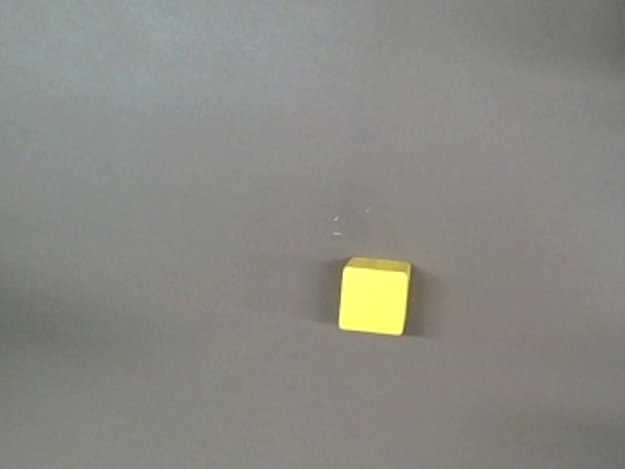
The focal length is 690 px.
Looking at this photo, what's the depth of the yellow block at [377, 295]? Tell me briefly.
I'd estimate 51.5 centimeters.
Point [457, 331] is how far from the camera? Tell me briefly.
Estimated at 56.3 centimeters.
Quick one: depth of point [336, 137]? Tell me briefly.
56.2 centimeters, roughly.
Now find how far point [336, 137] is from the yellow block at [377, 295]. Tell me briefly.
That's roughly 13.6 centimeters.
